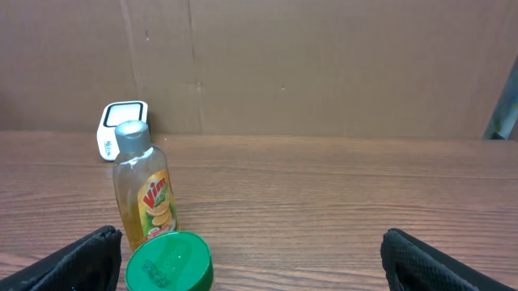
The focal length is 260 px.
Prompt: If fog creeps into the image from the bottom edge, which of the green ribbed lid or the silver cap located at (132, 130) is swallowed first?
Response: the green ribbed lid

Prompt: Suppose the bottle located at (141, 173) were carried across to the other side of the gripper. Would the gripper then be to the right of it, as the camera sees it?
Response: no

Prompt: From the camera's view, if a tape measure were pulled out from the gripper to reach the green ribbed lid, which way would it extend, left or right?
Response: left

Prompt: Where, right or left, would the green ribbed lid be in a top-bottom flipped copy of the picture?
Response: left

